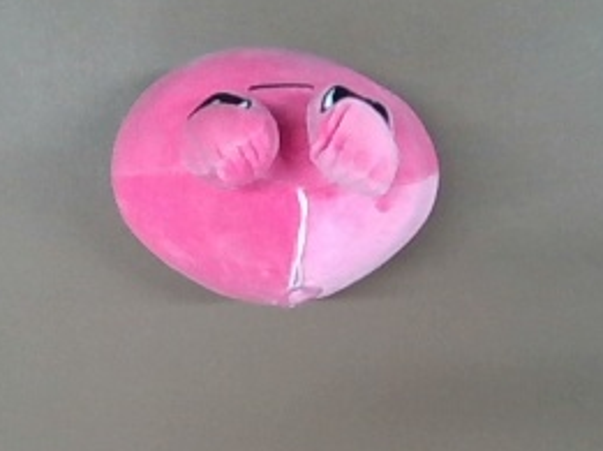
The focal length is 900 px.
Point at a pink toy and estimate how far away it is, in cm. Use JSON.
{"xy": [276, 206], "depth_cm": 47.9}
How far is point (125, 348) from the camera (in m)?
0.637
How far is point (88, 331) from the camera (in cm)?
63.6
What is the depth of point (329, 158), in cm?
43.9
